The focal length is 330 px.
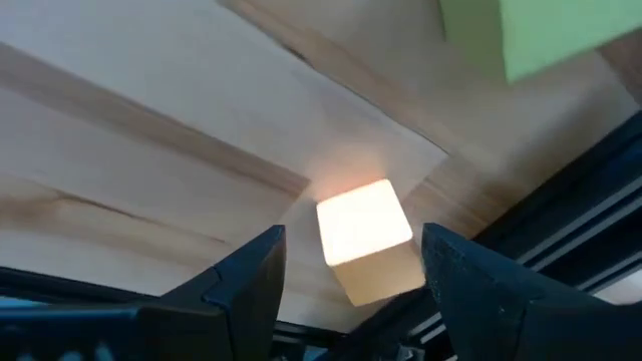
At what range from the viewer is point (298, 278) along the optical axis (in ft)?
0.518

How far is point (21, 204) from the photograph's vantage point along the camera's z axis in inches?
4.24

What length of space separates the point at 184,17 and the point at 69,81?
3.6cm

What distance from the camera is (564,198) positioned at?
131 mm

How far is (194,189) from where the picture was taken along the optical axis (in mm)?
113

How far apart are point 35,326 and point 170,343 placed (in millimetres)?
14

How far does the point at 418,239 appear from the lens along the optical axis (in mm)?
149

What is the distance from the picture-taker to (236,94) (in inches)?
3.68

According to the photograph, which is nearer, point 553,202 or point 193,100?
point 193,100

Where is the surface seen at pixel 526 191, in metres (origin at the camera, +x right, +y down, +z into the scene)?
(0.085, 0.004, 0.138)

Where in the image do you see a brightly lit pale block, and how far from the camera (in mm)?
[363, 236], 109 mm

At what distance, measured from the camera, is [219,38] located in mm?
83

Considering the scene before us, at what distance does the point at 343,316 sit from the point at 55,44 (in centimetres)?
17.6

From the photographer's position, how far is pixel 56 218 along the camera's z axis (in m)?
0.113

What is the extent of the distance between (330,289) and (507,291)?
0.115 m

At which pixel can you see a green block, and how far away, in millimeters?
(531, 36), 63 millimeters

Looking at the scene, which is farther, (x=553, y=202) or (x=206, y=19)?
(x=553, y=202)

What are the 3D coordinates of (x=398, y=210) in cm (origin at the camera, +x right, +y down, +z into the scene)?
(2.4, 1.0, 11.2)

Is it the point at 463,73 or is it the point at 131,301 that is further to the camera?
the point at 131,301
